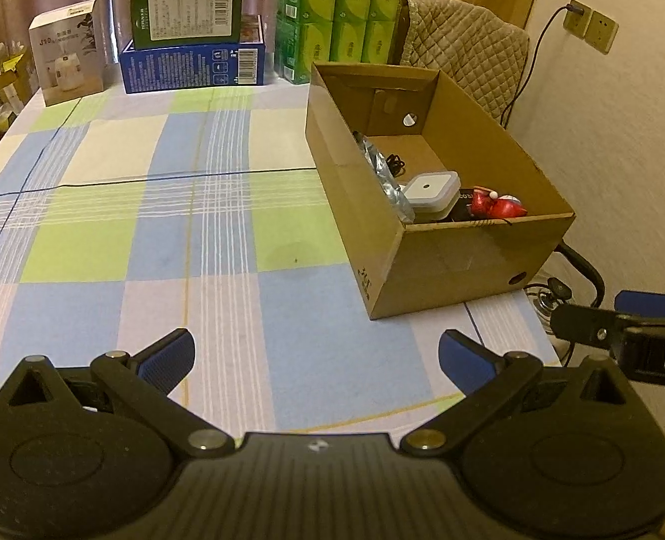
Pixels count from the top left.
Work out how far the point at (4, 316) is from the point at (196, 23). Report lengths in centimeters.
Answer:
55.4 cm.
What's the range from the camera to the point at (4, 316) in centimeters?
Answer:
29.5 cm.
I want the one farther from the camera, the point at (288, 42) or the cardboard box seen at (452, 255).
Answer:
The point at (288, 42).
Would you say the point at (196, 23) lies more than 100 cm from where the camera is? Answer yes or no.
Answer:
No.
